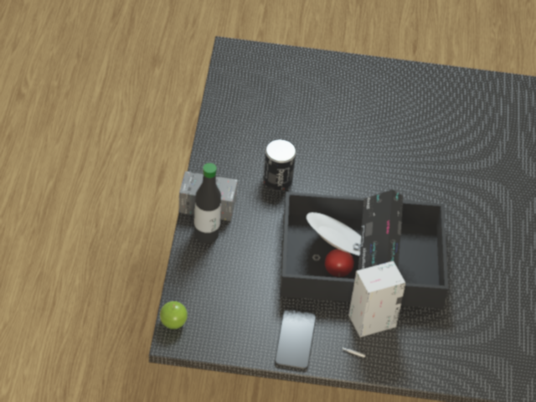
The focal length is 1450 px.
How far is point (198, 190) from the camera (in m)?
3.348
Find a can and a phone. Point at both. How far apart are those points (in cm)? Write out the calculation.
Can: pixel (279, 165), depth ≈ 350.2 cm
Phone: pixel (295, 339), depth ≈ 326.8 cm
Gap across the image ≈ 39.9 cm
Depth gap = 350.2 − 326.8 = 23.4 cm
Distance = √(gap across the image² + depth gap²) = √(39.9² + 23.4²) = 46.3 cm
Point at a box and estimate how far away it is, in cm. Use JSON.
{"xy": [381, 229], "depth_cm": 332.5}
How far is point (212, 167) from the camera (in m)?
3.297
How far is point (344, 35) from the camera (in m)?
5.321
